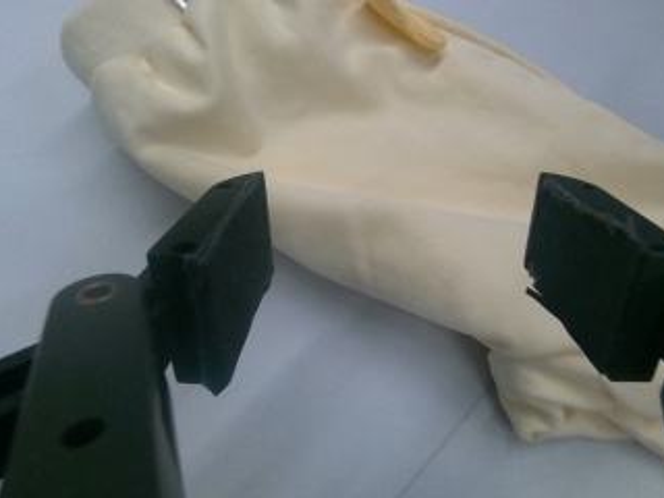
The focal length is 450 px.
The distance between the camera and the spot at (611, 401) comes out to 0.164 meters.
Going straight from the spot at (152, 67) to the spot at (210, 287) covers 0.141 meters.
Relative to the camera, the spot at (152, 67) sits at a depth of 0.186 meters.
The direct distance between the spot at (376, 252) and the spot at (196, 372) works out to 0.099 meters.
The estimated depth of the spot at (196, 372) from the camera is 0.085 meters.
The spot at (569, 326) has a depth from the camera of 0.093 meters.
Of the spot at (357, 239) and the spot at (210, 287), nearest the camera position is the spot at (210, 287).
